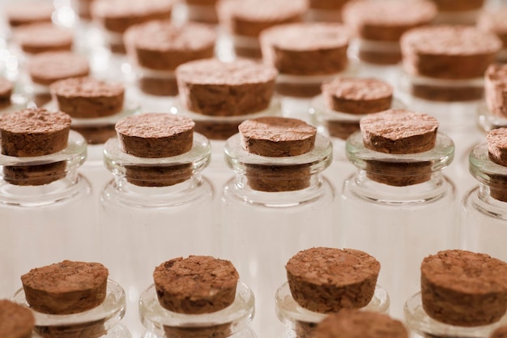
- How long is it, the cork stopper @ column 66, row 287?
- approx. 14 millimeters
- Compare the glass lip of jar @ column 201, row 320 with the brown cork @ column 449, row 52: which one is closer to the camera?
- the glass lip of jar
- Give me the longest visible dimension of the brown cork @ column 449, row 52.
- approx. 22 millimeters
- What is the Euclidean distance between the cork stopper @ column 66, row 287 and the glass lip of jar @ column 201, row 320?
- approx. 24 millimeters
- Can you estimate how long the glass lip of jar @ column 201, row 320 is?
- approx. 20 millimeters
